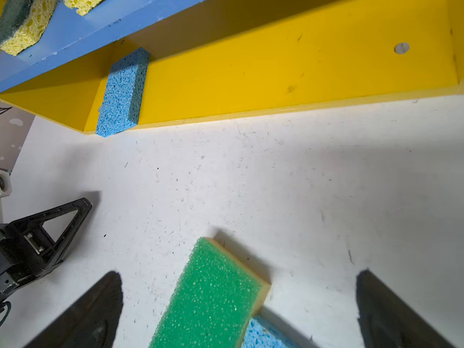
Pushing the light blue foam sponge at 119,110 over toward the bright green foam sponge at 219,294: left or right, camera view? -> Right
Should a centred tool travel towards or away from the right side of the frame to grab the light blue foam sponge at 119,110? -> Away from
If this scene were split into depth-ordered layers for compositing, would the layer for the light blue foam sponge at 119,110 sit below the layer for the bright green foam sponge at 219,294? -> Yes
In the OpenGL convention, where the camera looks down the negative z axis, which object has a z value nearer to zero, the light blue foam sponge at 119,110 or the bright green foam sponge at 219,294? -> The bright green foam sponge
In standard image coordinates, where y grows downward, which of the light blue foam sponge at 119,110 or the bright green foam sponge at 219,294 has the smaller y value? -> The light blue foam sponge
